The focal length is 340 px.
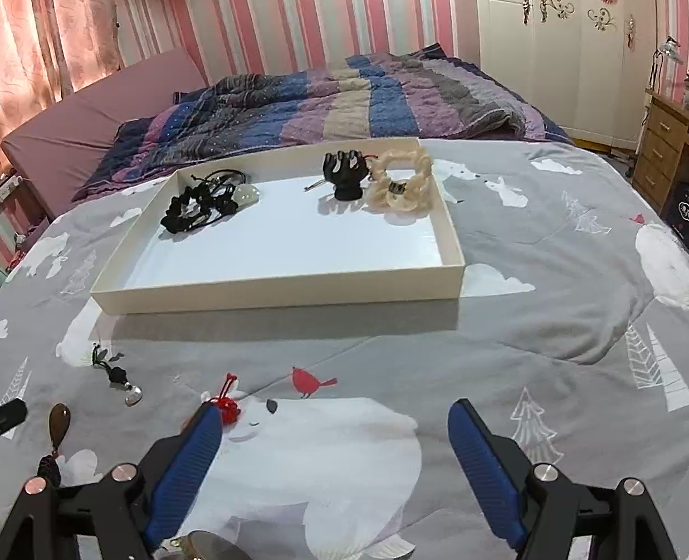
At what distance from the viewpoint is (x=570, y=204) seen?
1.051 feet

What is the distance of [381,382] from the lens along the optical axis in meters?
0.208

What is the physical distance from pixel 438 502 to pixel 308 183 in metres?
0.353

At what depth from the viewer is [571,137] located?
6.830ft

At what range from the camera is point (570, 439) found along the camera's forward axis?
16.0 cm

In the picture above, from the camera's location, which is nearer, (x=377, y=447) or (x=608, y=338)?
(x=377, y=447)

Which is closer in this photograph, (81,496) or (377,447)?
(81,496)

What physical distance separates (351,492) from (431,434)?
0.056 metres

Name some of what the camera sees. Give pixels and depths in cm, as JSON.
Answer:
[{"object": "striped duvet", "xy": [332, 99], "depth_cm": 139.8}, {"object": "cream scrunchie", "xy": [401, 179], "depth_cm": 35.7}, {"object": "white tray", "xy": [276, 292], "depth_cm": 24.8}]

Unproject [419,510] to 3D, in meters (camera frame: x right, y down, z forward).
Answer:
(0.041, 0.120, 0.149)

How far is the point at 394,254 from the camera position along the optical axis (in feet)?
0.954

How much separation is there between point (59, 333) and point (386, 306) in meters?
0.342

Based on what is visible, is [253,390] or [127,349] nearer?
[253,390]

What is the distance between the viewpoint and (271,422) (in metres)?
0.195

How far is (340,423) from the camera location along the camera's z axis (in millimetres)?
192

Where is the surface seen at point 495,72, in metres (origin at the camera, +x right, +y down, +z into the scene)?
(1.022, -1.422, 1.857)

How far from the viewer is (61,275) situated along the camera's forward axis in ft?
1.158

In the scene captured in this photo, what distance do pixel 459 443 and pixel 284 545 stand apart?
118mm
